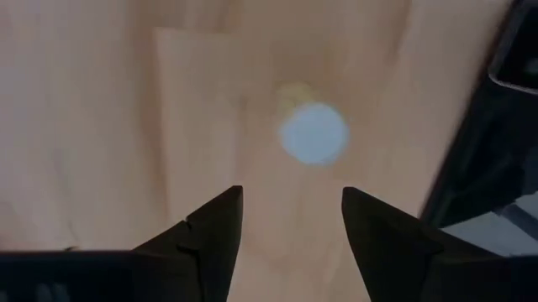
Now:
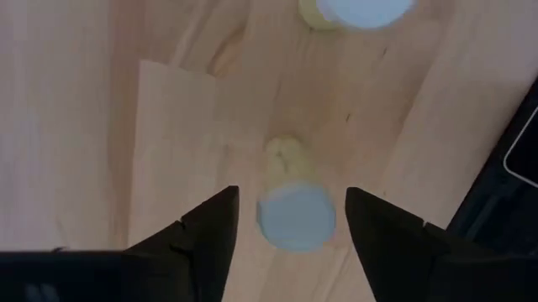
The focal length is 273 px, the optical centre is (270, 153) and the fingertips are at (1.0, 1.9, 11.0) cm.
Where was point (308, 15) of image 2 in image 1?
out of view
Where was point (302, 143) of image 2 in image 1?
[308, 86]
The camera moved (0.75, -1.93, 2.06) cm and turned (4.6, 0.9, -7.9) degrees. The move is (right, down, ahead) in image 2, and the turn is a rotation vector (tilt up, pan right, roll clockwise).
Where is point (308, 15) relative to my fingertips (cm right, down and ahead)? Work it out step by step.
Match in image 1: out of view, so can't triangulate
Depth ≈ 12.5 cm
Right of the camera = (x - centre x) * depth / focal length = (308 - 270) * 12.5 / 273 = 1.7 cm
Down from the camera = (y - centre y) * depth / focal length = (15 - 153) * 12.5 / 273 = -6.3 cm
Offset = (right, down, depth) - fingertips = (1.7, -6.3, 12.5) - (1.0, 1.9, 11.0) = (0.7, -8.2, 1.5) cm
If I closed now, would that point be between the fingertips? no
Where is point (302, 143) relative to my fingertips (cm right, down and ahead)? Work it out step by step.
Match in image 1: (308, 86)
Lens distortion: small
Corrected for the turn = (308, 86) rotated by (-4.6, -0.9, 7.9) degrees = (310, 114)
Parallax in y = 114 - 143 = -29 px
Pixels from centre = 114 - 153 = -39 px
Depth = (focal length * move down - pixels from centre * move ahead) / parallax = (273 * (-1.93) - (-39) * 2.06) / (-29) = (-526.89 - (-80.34)) / (-29) = -446.55 / (-29) = 15.4 cm
Right of the camera = (x - centre x) * depth / focal length = (302 - 270) * 15.4 / 273 = 1.8 cm
Down from the camera = (y - centre y) * depth / focal length = (143 - 153) * 15.4 / 273 = -0.6 cm
Offset = (right, down, depth) - fingertips = (1.8, -0.6, 15.4) - (1.0, 1.9, 11.0) = (0.8, -2.5, 4.4) cm
If I closed now, would that point be between the fingertips? no
